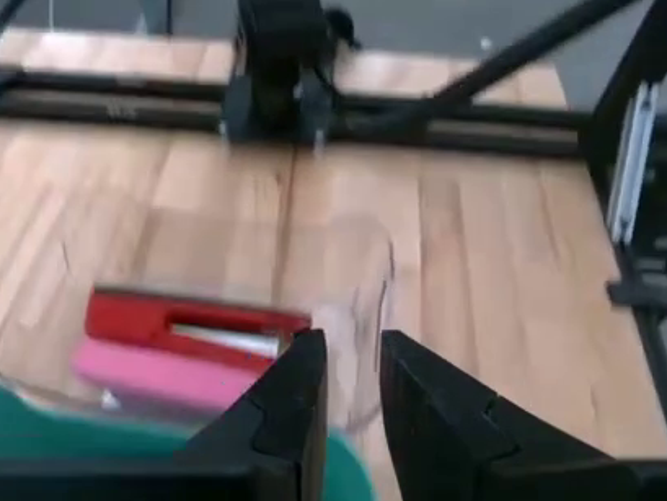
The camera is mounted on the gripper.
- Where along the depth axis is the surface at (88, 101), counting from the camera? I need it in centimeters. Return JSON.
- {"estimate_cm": 60.7}
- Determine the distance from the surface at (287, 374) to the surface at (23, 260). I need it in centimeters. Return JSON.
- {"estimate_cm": 49.7}
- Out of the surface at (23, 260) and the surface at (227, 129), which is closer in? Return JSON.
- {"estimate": "surface at (23, 260)"}
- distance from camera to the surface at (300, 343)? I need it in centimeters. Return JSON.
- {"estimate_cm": 9.6}
